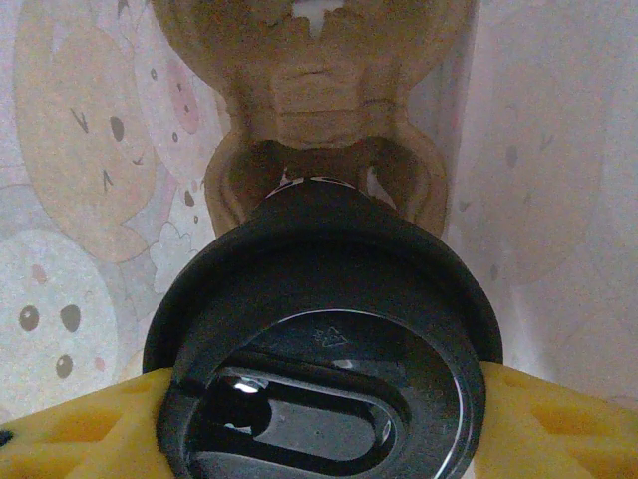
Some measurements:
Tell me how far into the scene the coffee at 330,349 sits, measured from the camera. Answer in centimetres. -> 7.4 centimetres
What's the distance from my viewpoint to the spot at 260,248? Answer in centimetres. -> 8.0 centimetres
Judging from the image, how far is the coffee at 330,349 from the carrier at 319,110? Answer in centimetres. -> 6.6 centimetres
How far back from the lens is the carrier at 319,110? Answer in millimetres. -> 108 millimetres
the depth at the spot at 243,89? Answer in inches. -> 4.4 inches
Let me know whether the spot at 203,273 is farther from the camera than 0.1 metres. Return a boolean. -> False
